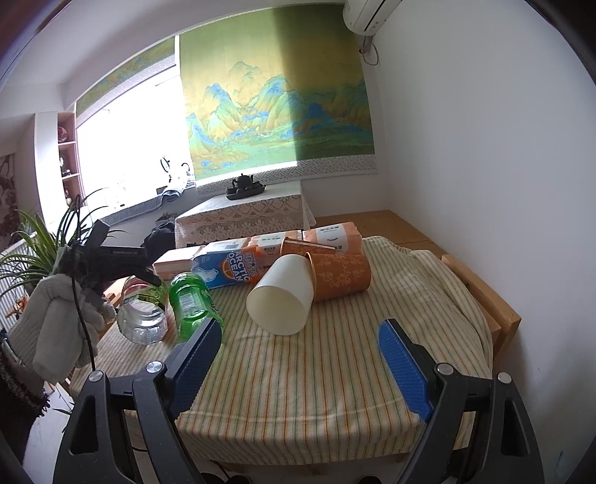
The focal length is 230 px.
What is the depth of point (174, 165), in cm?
219.9
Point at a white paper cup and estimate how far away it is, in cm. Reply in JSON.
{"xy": [280, 301], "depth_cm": 25.2}
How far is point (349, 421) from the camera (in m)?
0.16
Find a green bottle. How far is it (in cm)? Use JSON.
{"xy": [191, 301], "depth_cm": 26.5}
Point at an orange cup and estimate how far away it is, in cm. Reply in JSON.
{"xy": [338, 276], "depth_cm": 29.9}
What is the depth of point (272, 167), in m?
1.66
